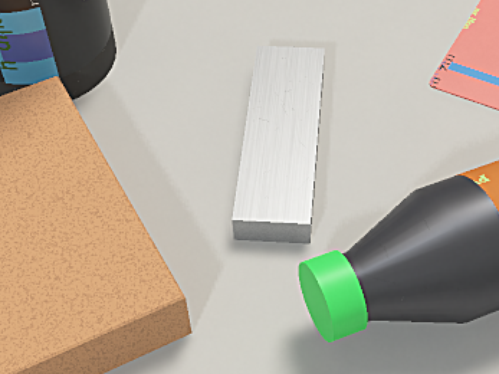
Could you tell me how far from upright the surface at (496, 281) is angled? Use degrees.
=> 24°
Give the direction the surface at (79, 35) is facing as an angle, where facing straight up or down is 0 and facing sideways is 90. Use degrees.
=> 90°
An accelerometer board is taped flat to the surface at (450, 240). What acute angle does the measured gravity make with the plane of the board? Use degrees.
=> 59°
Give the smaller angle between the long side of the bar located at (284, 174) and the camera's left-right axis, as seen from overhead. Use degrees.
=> 84°
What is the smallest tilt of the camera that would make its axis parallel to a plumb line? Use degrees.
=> 41°
